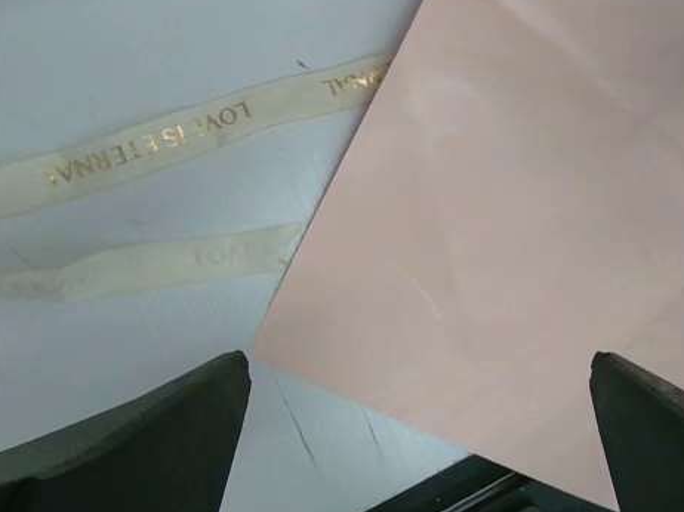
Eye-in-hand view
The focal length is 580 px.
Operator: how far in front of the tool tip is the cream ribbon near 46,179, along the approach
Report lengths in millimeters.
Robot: 153 mm
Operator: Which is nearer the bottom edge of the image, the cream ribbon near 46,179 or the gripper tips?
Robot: the gripper tips
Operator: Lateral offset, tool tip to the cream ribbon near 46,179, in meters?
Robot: 0.192 m left
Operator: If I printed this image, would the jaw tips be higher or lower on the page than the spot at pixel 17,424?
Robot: higher
